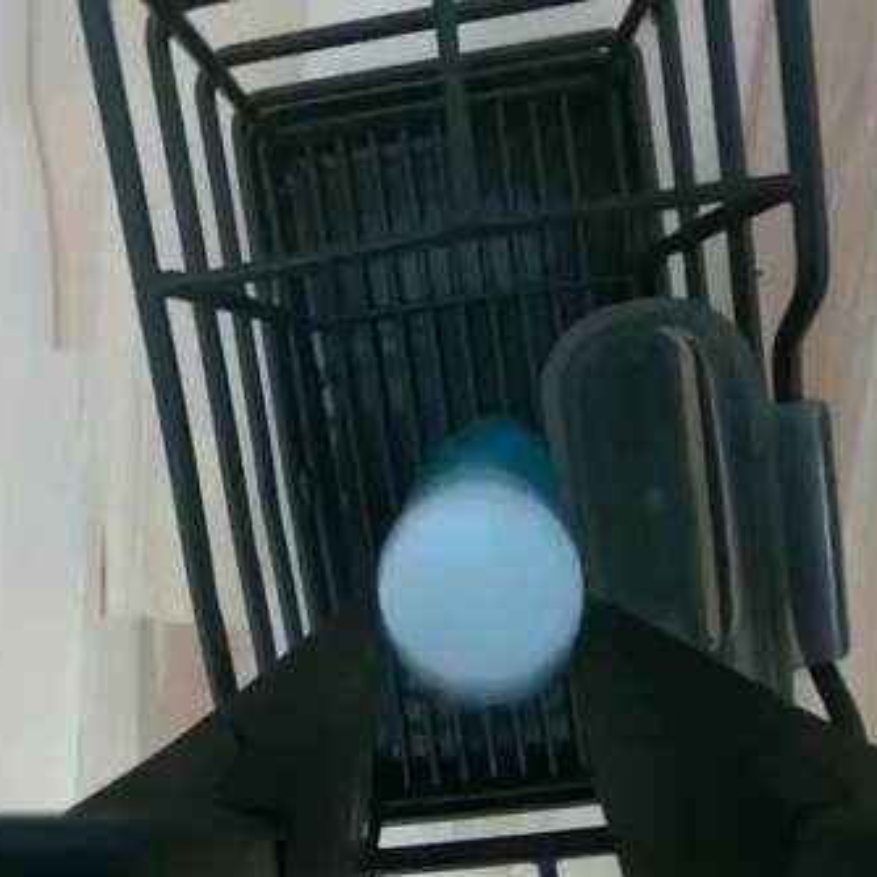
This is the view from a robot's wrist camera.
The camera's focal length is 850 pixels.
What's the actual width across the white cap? 21mm
